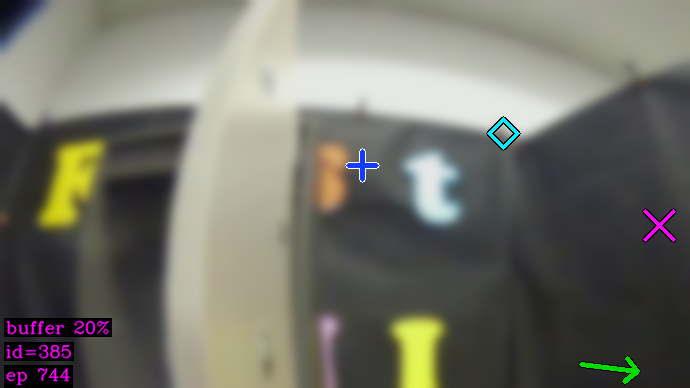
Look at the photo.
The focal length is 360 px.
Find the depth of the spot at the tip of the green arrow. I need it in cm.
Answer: About 47.2 centimeters
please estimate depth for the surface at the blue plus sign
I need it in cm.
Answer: About 103.5 centimeters
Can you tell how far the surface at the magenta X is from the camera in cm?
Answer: About 53.2 centimeters
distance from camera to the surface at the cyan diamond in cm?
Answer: About 117.7 centimeters
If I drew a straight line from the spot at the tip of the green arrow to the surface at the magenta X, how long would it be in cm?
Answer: About 36.3 centimeters
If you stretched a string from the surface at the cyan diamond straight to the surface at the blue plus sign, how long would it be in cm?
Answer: About 52.9 centimeters
